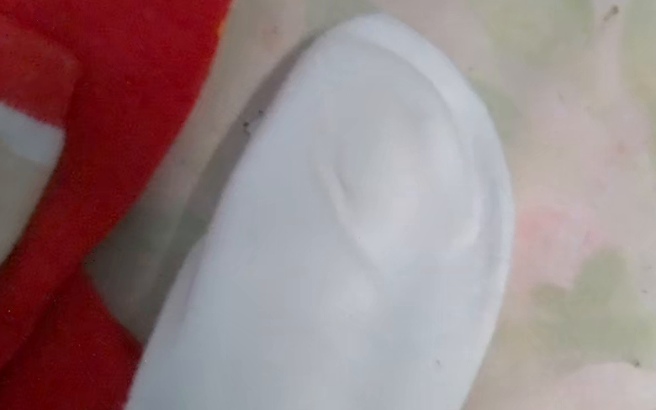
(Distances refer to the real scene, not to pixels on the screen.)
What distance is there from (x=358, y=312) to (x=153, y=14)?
0.066 m

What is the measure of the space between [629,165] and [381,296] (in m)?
0.056

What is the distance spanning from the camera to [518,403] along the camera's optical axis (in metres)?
0.112

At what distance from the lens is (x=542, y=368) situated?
4.43 inches

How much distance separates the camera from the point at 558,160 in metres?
0.116

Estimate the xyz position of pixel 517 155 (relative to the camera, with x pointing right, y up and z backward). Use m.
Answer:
(0.036, 0.008, -0.116)

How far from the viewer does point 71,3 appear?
0.365ft

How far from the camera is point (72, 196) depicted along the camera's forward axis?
0.356 feet

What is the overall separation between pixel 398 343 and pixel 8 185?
78 mm

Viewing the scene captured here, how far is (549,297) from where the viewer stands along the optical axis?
114 millimetres

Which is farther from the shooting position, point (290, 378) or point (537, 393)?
point (537, 393)

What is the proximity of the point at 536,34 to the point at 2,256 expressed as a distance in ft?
0.362

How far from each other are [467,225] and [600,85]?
3.9cm

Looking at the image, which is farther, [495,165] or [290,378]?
[495,165]

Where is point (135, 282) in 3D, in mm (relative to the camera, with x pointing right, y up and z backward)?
(-42, -16, -118)

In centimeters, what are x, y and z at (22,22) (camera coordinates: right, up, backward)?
(-6.2, 3.4, -11.2)

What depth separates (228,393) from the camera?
0.086 m

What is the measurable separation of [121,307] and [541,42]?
0.323 feet

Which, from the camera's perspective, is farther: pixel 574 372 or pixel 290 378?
pixel 574 372

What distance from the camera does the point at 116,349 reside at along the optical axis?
0.356 ft

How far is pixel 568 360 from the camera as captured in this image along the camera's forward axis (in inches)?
4.42
